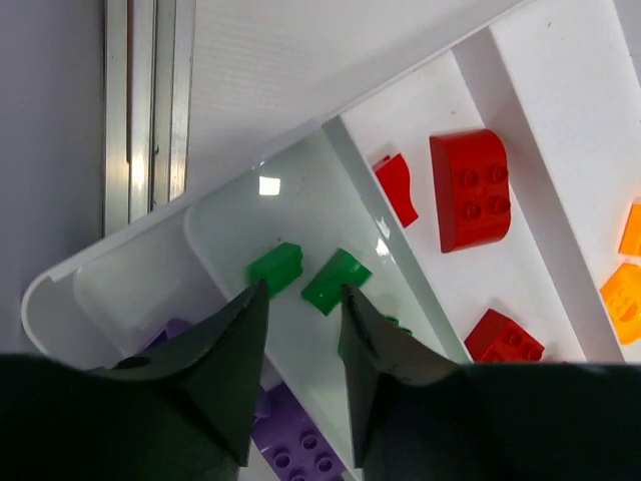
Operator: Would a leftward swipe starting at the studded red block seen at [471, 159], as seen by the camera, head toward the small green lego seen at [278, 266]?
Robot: yes
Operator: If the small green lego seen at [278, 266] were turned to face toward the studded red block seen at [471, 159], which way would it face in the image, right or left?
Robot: right
